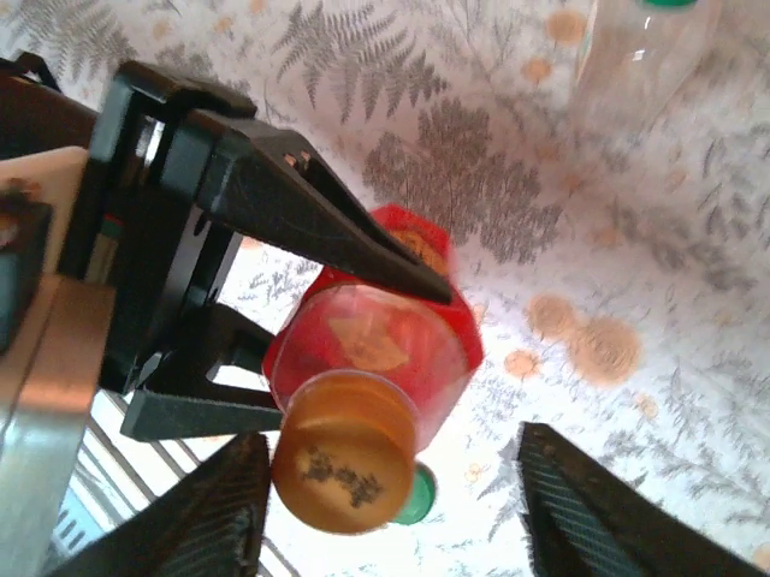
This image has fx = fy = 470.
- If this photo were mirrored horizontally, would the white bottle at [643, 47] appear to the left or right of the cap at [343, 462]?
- left
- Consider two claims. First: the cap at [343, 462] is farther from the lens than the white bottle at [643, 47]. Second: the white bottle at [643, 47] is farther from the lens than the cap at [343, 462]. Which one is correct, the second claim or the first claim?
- the second claim
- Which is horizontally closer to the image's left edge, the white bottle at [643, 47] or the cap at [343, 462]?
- the cap
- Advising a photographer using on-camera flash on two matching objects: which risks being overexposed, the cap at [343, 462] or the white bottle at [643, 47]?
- the cap
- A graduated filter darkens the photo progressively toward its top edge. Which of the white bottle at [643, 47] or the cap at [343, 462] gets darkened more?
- the white bottle
